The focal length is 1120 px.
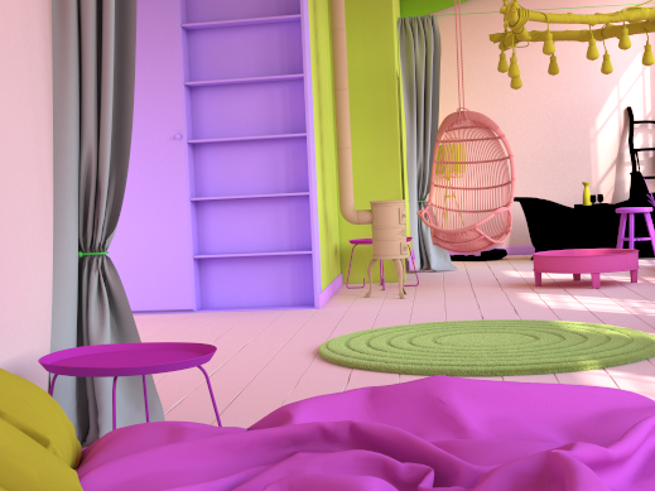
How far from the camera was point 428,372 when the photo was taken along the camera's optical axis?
574 centimetres

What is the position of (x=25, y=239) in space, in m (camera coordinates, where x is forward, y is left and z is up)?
(4.02, 1.11, 0.02)

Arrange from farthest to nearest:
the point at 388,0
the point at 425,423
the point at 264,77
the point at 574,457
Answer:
the point at 388,0 > the point at 264,77 > the point at 425,423 > the point at 574,457

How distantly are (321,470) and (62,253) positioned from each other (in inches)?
91.2

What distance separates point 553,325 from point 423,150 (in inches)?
216

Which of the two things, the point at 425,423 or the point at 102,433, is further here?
the point at 102,433

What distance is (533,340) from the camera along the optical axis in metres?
6.51

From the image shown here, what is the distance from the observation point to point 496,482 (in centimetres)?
206

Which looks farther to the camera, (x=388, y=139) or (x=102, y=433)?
(x=388, y=139)

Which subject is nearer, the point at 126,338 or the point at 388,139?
the point at 126,338

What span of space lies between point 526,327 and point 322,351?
4.51ft

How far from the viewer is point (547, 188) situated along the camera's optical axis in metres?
14.1

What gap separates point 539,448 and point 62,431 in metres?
1.11

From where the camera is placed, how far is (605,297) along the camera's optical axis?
9.02 metres

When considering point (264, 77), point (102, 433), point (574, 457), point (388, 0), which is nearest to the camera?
point (574, 457)

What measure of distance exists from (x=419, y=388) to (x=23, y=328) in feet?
5.89

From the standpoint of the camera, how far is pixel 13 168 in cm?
392

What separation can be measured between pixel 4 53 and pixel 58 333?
1.10 m

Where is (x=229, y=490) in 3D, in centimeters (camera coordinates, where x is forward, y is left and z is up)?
(227, 20, -50)

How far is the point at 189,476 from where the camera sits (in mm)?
2353

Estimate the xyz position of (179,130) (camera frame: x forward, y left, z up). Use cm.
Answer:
(900, 120, 93)

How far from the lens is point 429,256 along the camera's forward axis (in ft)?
40.0

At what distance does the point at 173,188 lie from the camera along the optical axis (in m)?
9.03
